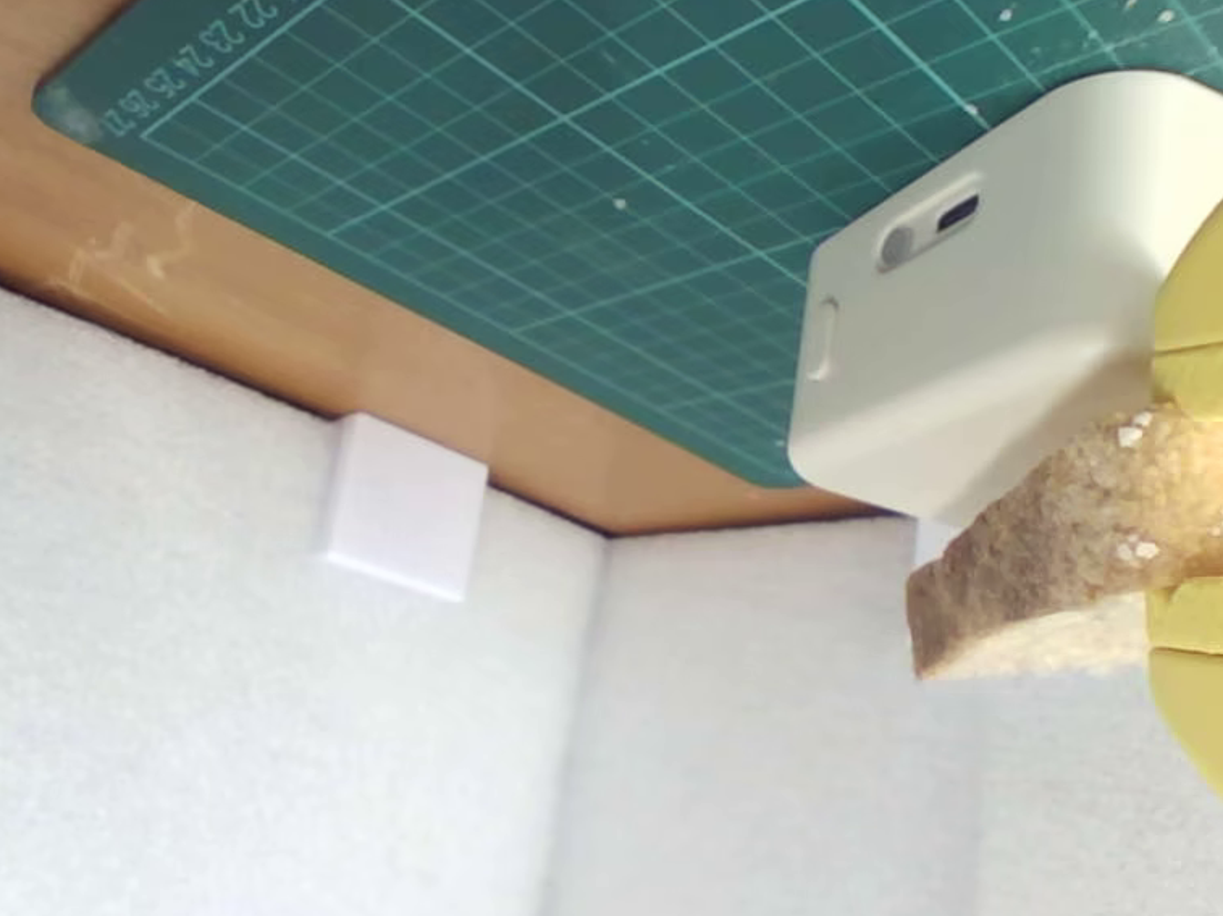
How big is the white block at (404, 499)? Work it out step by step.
Actual span ≈ 6.7 cm
Opposite edges: (384, 579), (420, 438)
Apparent span = √((420 − 384)² + (579 − 438)²) = 146 px
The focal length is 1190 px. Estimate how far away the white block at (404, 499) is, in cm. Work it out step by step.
Distance from the camera = focal length × actual span ÷ apparent span = 1190 × 6.7 ÷ 146 = 54.6 cm
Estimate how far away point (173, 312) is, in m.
0.46
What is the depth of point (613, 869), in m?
0.56
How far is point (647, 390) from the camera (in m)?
0.43
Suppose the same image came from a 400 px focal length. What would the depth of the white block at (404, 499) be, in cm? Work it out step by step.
Distance from the camera = focal length × actual span ÷ apparent span = 400 × 6.7 ÷ 146 = 18.4 cm
